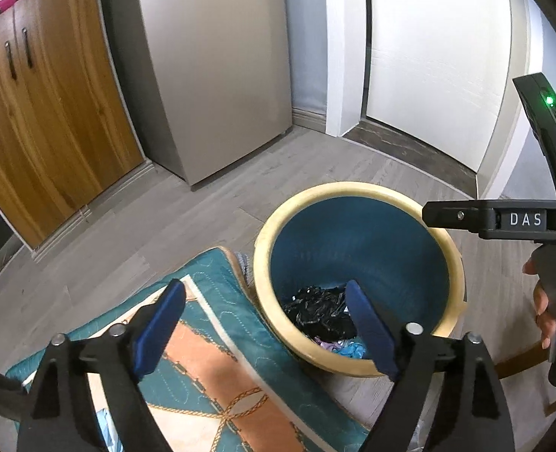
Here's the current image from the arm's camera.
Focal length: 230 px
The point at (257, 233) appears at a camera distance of 621 mm.
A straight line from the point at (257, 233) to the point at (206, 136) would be 351 mm long.
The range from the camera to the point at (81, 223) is 636 mm.
